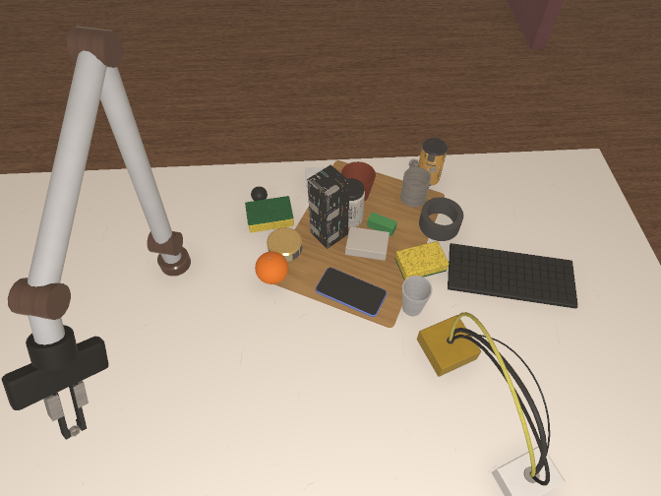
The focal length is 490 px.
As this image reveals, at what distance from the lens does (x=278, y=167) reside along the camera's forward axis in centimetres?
138.4

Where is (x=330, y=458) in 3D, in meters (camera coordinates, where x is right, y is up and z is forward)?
(-0.001, -0.405, 0.949)

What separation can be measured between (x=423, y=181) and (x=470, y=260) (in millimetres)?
254

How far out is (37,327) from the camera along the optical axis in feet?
2.449

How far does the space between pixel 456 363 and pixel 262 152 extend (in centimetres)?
157.1

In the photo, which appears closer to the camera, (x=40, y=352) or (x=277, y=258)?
(x=40, y=352)

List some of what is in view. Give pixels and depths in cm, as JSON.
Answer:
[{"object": "can", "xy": [433, 157], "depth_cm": 125.2}, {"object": "phone", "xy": [351, 291], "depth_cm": 114.7}, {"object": "block", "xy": [382, 223], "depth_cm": 123.3}, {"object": "box", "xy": [329, 206], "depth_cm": 109.4}]

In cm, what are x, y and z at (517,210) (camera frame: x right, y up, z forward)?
(50.1, 10.1, 129.4)

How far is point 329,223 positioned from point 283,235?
0.128 m

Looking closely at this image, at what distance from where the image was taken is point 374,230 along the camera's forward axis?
1219mm

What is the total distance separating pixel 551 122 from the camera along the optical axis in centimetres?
241.7

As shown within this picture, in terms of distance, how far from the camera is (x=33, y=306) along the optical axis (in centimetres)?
72.0

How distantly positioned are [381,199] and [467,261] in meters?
0.289

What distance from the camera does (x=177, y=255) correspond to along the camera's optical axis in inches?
44.50

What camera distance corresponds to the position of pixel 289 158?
227.5 centimetres

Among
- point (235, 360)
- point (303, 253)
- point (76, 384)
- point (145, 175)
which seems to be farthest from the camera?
point (303, 253)

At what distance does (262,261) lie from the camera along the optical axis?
1.126 metres

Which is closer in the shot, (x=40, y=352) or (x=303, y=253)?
(x=40, y=352)
